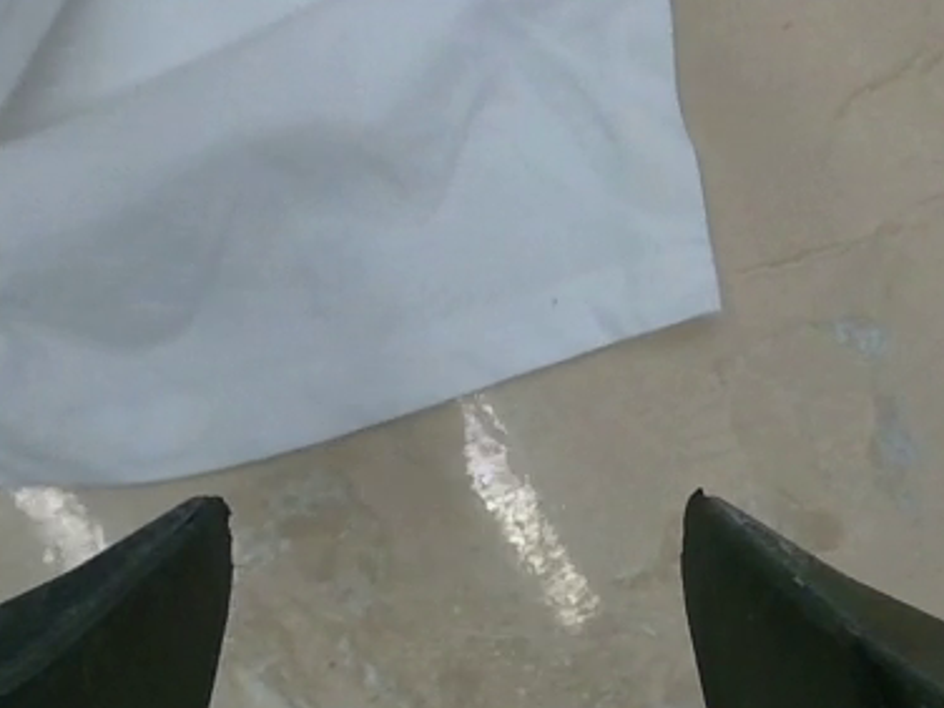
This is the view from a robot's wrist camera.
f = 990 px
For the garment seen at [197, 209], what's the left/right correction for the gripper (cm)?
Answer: 7.0 centimeters to the left
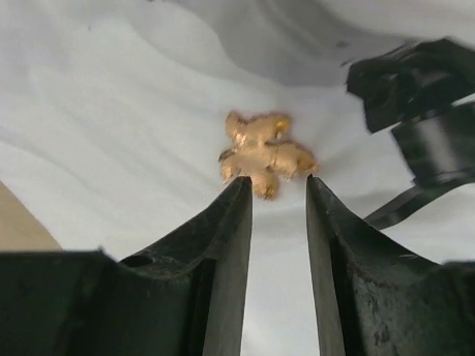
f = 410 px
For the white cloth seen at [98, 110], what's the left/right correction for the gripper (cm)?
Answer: 8.3 centimeters to the left
